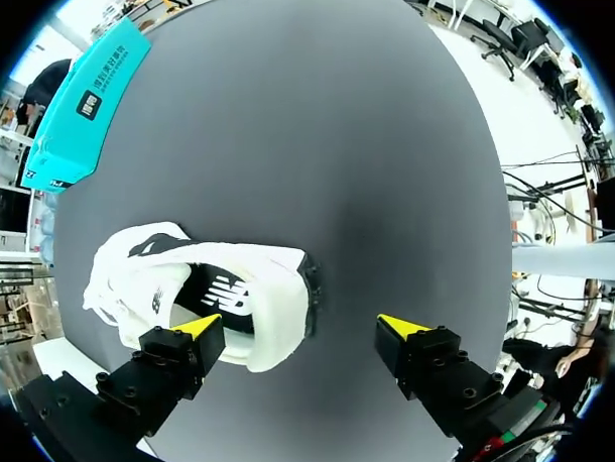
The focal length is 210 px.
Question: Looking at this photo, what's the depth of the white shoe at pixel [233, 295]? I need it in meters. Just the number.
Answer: 0.162

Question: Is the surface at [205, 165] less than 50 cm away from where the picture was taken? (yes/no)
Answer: Yes

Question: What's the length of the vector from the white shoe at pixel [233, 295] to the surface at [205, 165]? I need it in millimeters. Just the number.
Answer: 156

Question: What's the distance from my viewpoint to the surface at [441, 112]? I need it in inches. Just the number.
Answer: 8.4

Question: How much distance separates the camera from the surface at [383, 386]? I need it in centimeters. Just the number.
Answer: 18.5

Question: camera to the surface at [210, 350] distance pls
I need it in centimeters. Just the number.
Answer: 8.3

